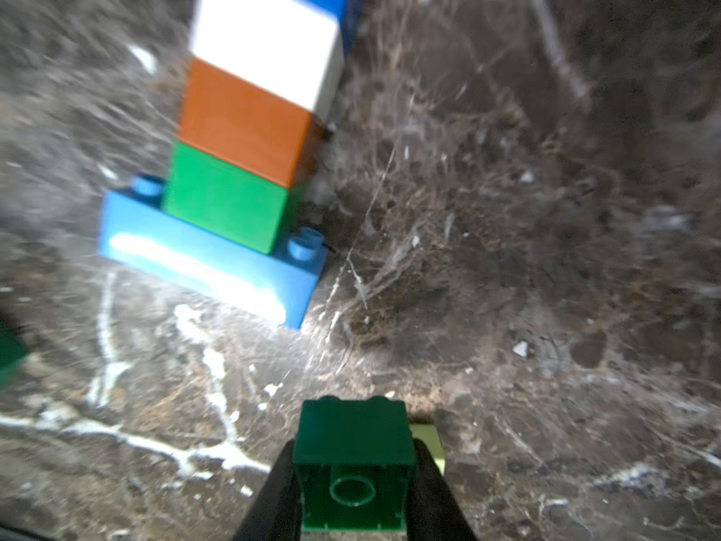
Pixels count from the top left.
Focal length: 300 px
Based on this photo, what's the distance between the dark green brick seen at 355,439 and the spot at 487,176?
I get 9.5 cm.
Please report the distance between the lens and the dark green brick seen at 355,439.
Approximately 8.4 cm.
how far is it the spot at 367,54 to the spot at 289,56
About 3.8 cm.
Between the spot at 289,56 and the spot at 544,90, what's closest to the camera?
Pretty sure it's the spot at 289,56.
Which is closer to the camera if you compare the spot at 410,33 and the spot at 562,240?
It looks like the spot at 410,33 is nearer.
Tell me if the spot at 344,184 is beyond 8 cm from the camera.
yes
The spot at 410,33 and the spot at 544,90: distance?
I'd say 4.9 cm.
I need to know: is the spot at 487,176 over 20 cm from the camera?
no
